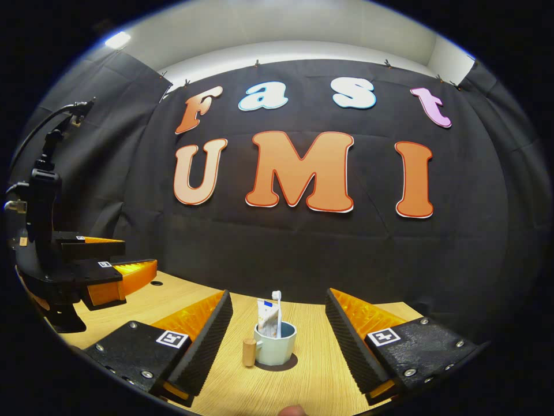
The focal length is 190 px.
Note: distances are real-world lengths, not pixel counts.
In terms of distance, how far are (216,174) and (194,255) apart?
37.5cm

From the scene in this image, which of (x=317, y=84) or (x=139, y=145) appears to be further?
(x=139, y=145)

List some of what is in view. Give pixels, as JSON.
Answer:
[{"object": "pale wooden desk", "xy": [308, 381]}, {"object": "cup", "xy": [274, 346]}, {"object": "toothpaste", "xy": [267, 317]}, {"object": "dark round coaster", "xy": [290, 363]}, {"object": "handle", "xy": [249, 351]}]

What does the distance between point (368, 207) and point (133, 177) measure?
1058 mm

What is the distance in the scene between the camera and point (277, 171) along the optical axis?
595 mm

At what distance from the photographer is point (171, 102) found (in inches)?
30.92

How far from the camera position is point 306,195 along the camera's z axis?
1.867 ft

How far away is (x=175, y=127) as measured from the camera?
0.766 meters

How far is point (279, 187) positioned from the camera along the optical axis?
59.3 centimetres

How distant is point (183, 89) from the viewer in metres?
0.806

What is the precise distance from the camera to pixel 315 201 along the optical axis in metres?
0.560

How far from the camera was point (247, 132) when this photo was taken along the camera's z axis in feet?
2.116

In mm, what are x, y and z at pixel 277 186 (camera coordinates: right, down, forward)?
(3, -80, 595)

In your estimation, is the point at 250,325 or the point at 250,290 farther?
the point at 250,290

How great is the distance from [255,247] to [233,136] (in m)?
0.481

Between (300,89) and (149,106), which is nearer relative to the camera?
(300,89)

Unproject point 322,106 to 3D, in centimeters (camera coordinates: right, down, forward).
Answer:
(17.3, -43.8, 58.5)

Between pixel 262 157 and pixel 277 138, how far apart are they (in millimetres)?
92
